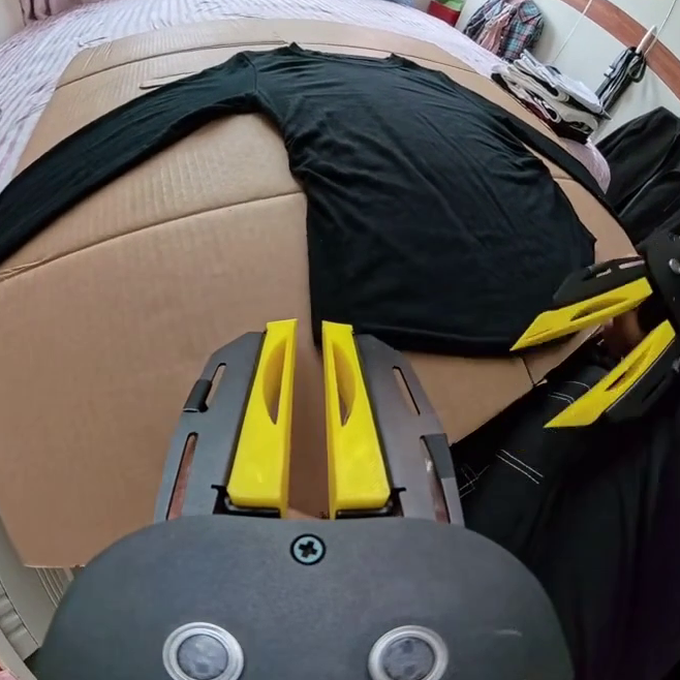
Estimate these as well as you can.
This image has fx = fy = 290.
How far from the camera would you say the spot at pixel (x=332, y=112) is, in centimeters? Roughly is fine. 38 cm
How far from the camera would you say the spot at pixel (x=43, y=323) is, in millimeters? 186 mm
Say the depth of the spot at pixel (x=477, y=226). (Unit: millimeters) 370 mm
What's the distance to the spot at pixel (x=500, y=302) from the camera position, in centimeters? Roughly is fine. 34 cm
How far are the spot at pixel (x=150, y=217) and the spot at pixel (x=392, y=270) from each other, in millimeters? 269 mm
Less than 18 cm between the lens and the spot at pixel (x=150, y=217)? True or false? False
